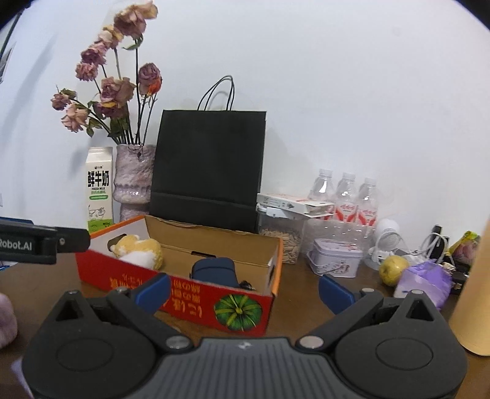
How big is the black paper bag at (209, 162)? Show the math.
Real span ≈ 25.4 cm
Edge pixels: (202, 225), (215, 110)
Span in the image = √((215 - 202)² + (225 - 110)²) = 116 px
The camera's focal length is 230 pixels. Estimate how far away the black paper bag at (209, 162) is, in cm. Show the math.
Distance from the camera = focal length · real span / span in the image = 230 · 25.4 / 116 = 50.4 cm
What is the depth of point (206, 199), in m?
0.49
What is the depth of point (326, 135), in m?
0.53
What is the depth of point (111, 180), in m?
0.49
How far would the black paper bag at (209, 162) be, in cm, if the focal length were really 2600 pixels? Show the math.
Distance from the camera = focal length · real span / span in the image = 2600 · 25.4 / 116 = 569.3 cm
